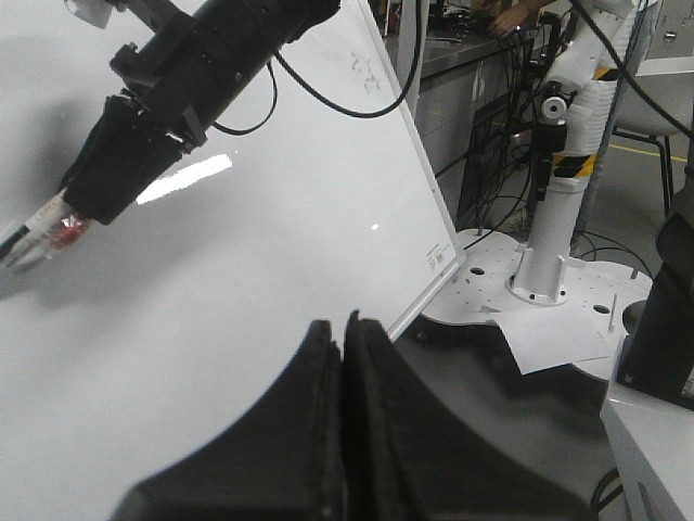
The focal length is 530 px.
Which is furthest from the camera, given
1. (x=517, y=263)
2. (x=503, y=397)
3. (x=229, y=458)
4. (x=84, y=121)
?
(x=517, y=263)

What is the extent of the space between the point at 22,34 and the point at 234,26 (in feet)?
0.564

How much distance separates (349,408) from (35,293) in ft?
1.121

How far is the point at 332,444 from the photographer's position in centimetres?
7.4

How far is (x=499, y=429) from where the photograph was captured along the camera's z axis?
155.9 centimetres

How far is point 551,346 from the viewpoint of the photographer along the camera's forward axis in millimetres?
1713

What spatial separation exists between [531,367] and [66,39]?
1.536m

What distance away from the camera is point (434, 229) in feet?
2.590

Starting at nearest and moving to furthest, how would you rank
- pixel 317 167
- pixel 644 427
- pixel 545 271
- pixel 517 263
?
1. pixel 644 427
2. pixel 317 167
3. pixel 545 271
4. pixel 517 263

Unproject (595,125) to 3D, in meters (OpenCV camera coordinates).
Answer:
(0.776, -0.347, 1.677)

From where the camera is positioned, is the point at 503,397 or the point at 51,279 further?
the point at 503,397

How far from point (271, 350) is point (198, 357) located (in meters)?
0.080

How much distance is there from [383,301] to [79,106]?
39.1cm

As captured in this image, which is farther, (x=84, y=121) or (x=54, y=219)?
(x=84, y=121)

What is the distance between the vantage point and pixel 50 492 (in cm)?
34.9

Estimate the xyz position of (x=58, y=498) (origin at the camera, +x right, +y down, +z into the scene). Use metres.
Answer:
(-0.191, 0.172, 0.352)

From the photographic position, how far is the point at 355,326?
0.116 m

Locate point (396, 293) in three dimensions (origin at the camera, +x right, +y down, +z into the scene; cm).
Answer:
(6.2, 7.3, 68.1)

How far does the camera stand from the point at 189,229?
1.536 ft

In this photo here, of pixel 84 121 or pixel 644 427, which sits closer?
pixel 84 121

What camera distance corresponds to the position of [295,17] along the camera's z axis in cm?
37.3

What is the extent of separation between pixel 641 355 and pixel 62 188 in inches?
19.74

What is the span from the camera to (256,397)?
0.485m
